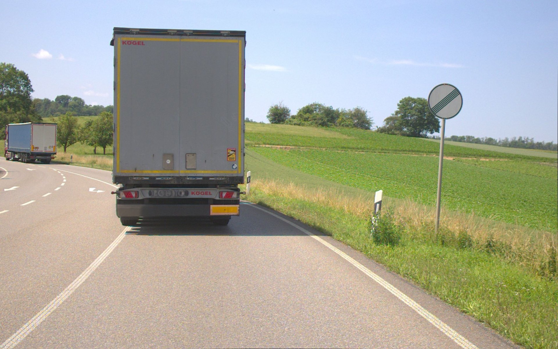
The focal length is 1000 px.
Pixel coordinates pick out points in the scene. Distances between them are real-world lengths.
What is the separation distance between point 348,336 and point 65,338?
2.40 m

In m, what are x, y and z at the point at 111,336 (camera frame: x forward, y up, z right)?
(8.49, -1.40, -1.41)

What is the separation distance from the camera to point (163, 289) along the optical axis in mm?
11632

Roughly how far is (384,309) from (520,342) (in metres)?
2.07

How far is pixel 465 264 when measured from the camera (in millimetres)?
13496

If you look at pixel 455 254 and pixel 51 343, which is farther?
pixel 455 254

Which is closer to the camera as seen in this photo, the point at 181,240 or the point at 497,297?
the point at 497,297

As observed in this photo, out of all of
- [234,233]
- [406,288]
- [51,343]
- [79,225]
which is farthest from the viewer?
[79,225]

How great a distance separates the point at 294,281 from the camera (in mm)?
12481

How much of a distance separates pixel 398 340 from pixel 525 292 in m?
2.64

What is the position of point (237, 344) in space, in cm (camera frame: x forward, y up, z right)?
(823, -143, -33)

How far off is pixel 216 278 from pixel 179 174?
254 inches

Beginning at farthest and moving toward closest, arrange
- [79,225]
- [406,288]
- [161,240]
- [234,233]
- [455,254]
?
1. [79,225]
2. [234,233]
3. [161,240]
4. [455,254]
5. [406,288]

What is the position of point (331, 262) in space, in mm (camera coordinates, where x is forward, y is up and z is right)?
(14668, -1343, 804)

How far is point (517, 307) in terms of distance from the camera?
1008 cm

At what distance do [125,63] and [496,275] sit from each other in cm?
890

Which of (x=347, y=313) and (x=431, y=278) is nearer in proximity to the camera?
(x=347, y=313)

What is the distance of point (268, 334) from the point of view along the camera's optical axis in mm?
8664

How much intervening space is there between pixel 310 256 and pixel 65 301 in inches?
226

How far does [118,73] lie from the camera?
728 inches

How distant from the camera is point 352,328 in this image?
8984 millimetres

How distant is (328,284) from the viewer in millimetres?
12230

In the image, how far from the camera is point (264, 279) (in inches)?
494
